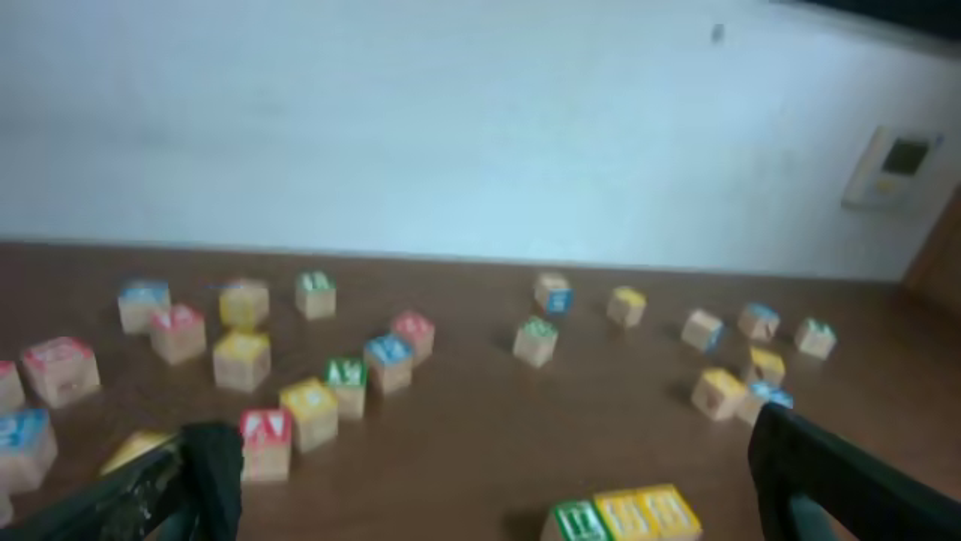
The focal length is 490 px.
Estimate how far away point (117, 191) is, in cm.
52.4
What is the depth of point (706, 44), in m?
0.616
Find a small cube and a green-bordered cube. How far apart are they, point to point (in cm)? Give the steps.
Small cube: at (265, 423), depth ≈ 31.1 cm
Green-bordered cube: at (316, 286), depth ≈ 47.7 cm
Gap in the image plane ≈ 8.6 cm
Depth gap = 47.7 − 31.1 = 16.6 cm
Distance = √(gap in the image plane² + depth gap²) = √(8.6² + 16.6²) = 18.7 cm
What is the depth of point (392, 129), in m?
0.568
